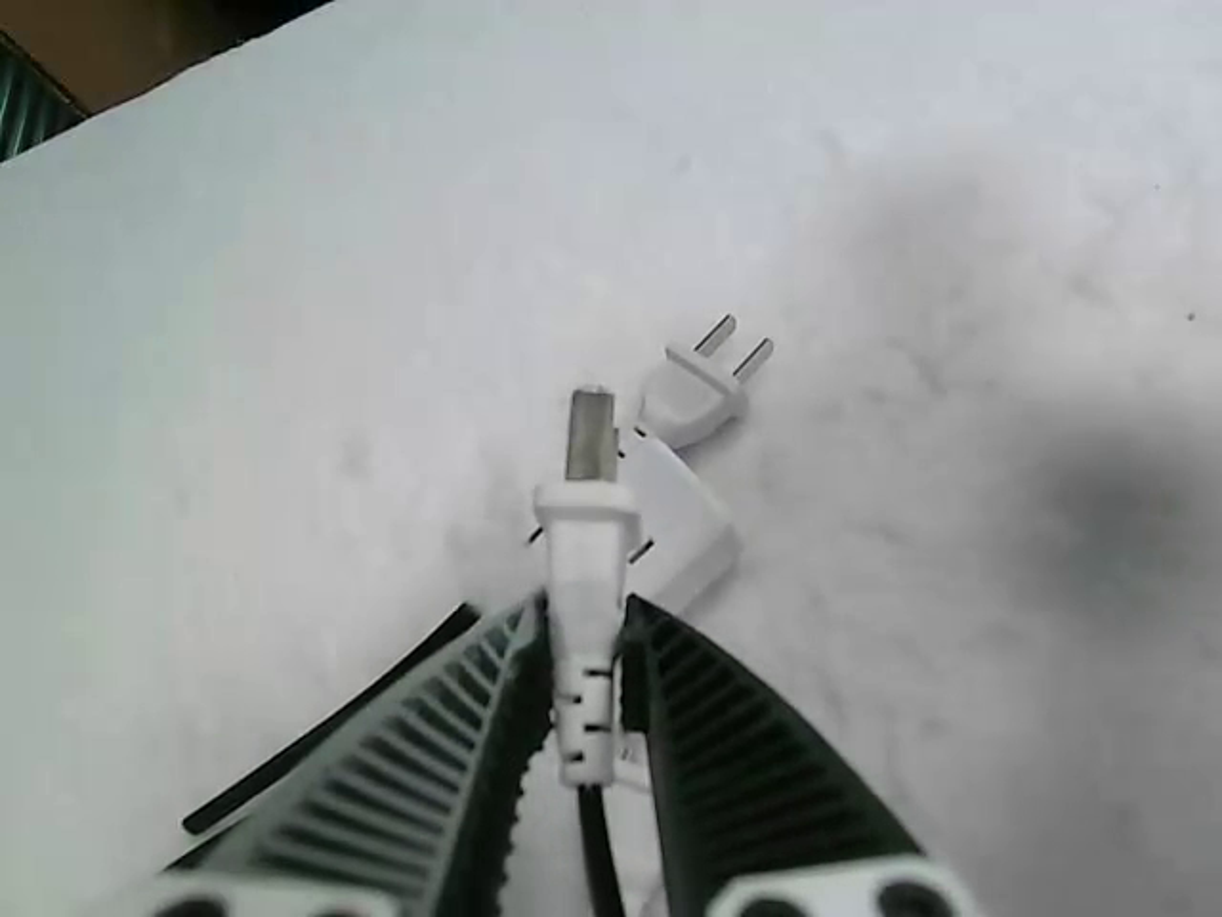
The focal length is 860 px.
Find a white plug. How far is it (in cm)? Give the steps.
Position in the image: (694, 396)
Edge pixels: (667, 359), (746, 409)
Span in the image = √((746 - 667)² + (409 - 359)²) = 93 px
Actual span ≈ 2.3 cm
Depth = focal length · actual span / span in the image = 860 · 2.3 / 93 = 21.3 cm
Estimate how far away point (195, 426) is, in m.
0.264
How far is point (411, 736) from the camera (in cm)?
9.6
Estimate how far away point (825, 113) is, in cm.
24.5
